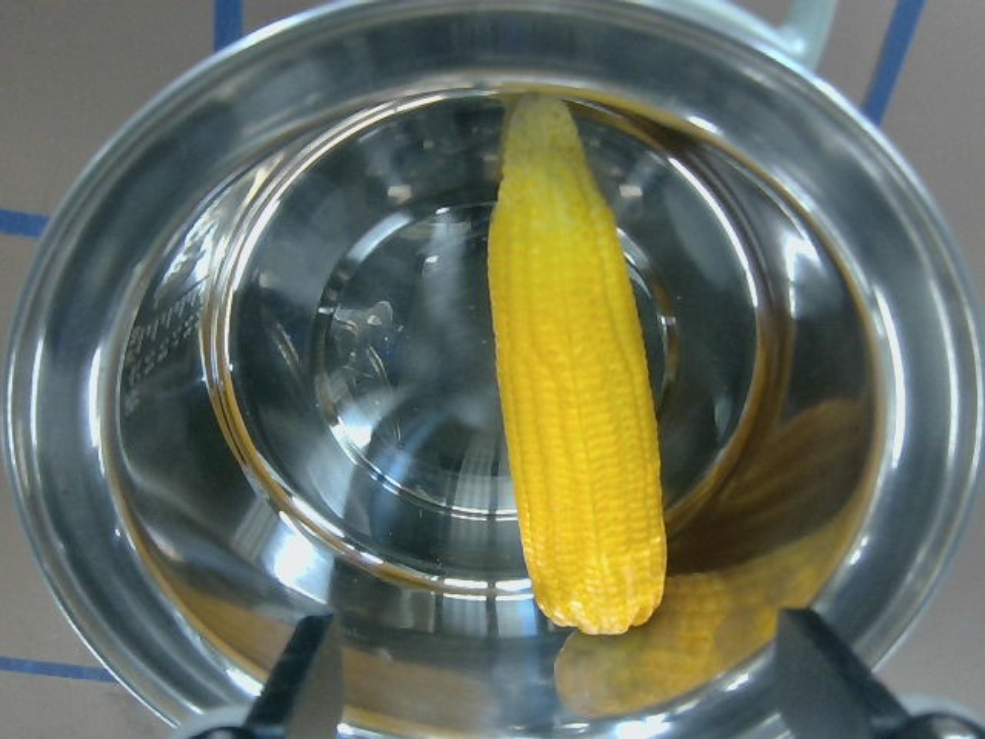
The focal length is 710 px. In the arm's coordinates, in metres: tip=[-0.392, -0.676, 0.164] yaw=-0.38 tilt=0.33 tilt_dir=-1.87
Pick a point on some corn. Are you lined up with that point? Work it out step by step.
Corn: pixel (579, 419)
Spot straight below the gripper: (529, 456)
Offset right in the picture ~ 0.016 m
Offset up in the picture ~ 0.015 m
Picture right, in the arm's axes = (cos(yaw), sin(yaw)) = (cos(-0.38), sin(-0.38)) = (0.929, -0.371)
Picture up, in the arm's axes = (-sin(yaw), cos(yaw)) = (0.371, 0.929)
Move = offset right * picture right + offset up * picture up = 0.016 * (0.929, -0.371) + 0.015 * (0.371, 0.929) = (0.020, 0.008) m
Target = tip + move = (-0.392, -0.676) + (0.020, 0.008) = (-0.372, -0.668) m
Distance to move = sqrt(0.020**2 + 0.008**2) = 0.022 m
Lined up (within 0.02 m)? 0.022 >= 0.02, so no
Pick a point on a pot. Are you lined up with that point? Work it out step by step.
Pot: pixel (254, 431)
Spot straight below the gripper: (529, 456)
Offset right in the picture ~ -0.097 m
Offset up in the picture ~ -0.008 m (as if seen from straight overhead; perspective puts the point's pixel above the landing spot)
Picture right, in the arm's axes = (cos(yaw), sin(yaw)) = (cos(-0.38), sin(-0.38)) = (0.929, -0.371)
Picture up, in the arm's axes = (-sin(yaw), cos(yaw)) = (0.371, 0.929)
Move = offset right * picture right + offset up * picture up = -0.097 * (0.929, -0.371) + (-0.008) * (0.371, 0.929) = (-0.093, 0.029) m
Target = tip + move = (-0.392, -0.676) + (-0.093, 0.029) = (-0.485, -0.647) m
Distance to move = sqrt((-0.093)**2 + 0.029**2) = 0.097 m
Lined up (within 0.02 m)? 0.097 >= 0.02, so no
